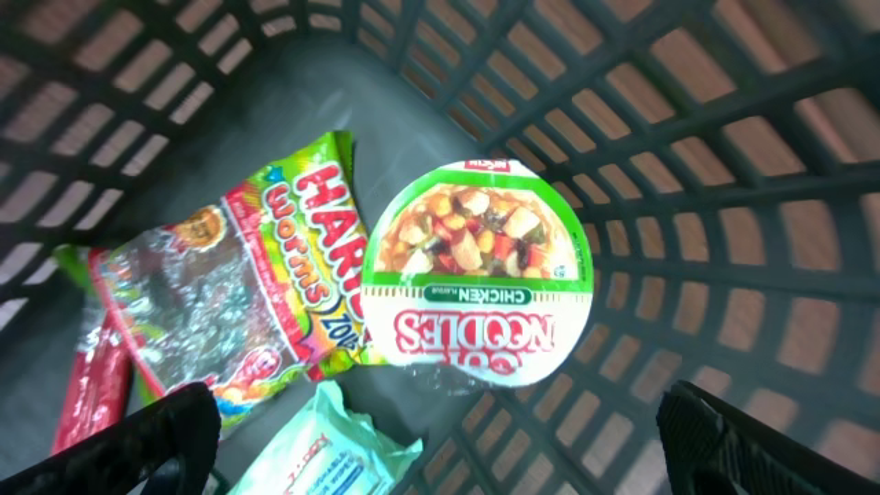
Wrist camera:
Prompt: For alignment with the thin teal packet at 327,455, is a left correction of the hand required?
Response: yes

Prompt: Would the gripper still be short of the thin teal packet at 327,455 after advancing 200 millimetres in the direction it points?
Response: no

